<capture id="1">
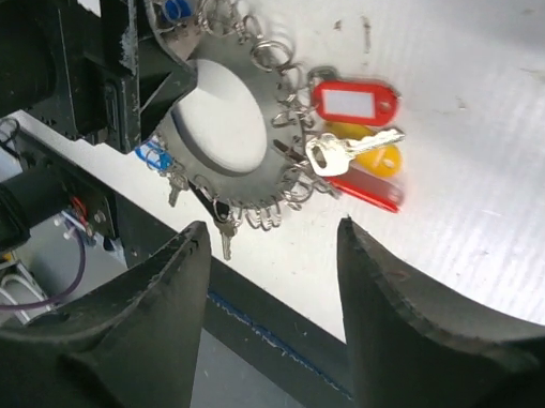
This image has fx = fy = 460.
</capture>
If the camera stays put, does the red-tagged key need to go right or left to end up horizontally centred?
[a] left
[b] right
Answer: a
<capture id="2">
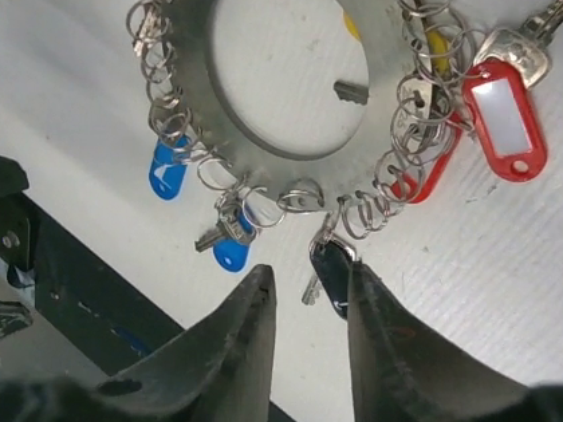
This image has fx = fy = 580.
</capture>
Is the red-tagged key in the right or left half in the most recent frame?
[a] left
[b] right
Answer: b
